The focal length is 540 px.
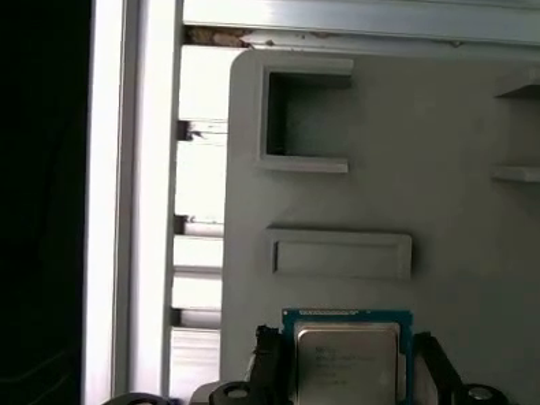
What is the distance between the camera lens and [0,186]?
111.8 cm

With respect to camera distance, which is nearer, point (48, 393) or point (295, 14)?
point (295, 14)

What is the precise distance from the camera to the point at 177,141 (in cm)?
23.3

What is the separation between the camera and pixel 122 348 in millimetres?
242

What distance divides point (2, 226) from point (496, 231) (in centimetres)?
110.4

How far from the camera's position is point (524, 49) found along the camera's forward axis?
0.216 meters

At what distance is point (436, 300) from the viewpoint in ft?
0.722

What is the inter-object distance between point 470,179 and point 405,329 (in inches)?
3.36

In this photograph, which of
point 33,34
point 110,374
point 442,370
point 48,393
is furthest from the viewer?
point 48,393

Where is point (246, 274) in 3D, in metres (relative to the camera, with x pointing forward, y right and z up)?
(0.226, -0.009, -0.029)

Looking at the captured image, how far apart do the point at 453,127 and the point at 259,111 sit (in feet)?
0.276

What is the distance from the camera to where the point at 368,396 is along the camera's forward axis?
154mm

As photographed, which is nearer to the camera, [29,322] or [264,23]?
[264,23]

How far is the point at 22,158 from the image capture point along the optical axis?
3.634 ft

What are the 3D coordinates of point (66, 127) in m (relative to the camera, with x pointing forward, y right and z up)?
(1.094, -0.395, 0.146)

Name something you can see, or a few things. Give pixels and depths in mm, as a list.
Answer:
- grey fixture tray (506, 296): 218 mm
- cpu (343, 376): 155 mm

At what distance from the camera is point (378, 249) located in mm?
211

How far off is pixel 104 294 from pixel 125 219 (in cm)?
3.3
